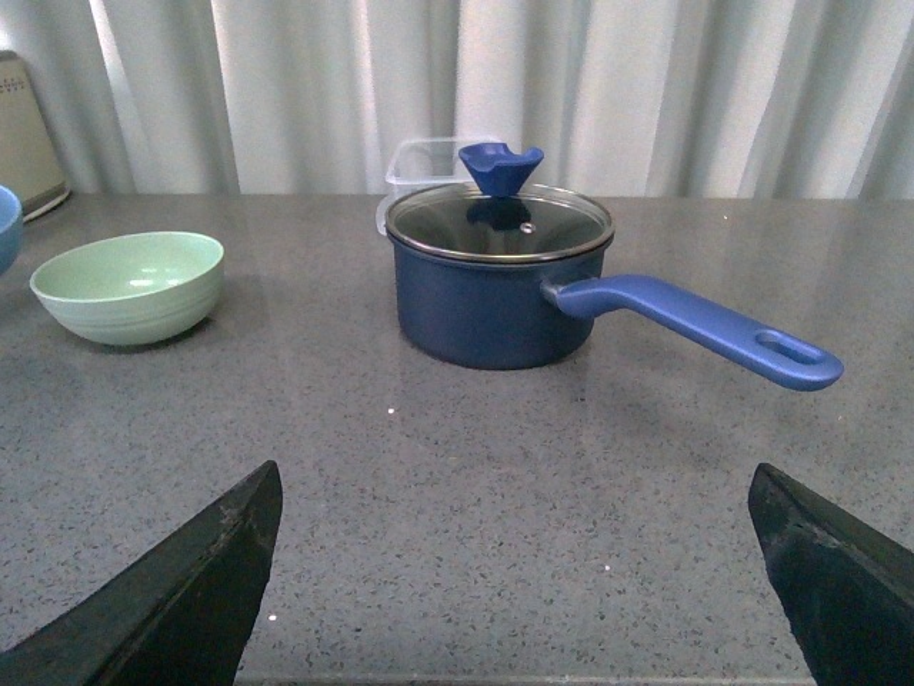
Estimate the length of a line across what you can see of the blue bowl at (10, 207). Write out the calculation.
True size ≈ 5.8 cm
Edge pixels: (11, 190), (11, 265)
Size in the image = 265 - 190 = 75 px
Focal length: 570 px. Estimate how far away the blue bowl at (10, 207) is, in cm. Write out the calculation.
Distance = focal length * true size / size in the image = 570 * 5.8 / 75 = 44.1 cm
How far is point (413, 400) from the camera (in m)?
0.38
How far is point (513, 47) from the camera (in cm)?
68.2
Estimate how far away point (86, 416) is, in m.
0.37
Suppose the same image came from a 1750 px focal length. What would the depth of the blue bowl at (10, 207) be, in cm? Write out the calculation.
Distance = focal length * true size / size in the image = 1750 * 5.8 / 75 = 135.3 cm
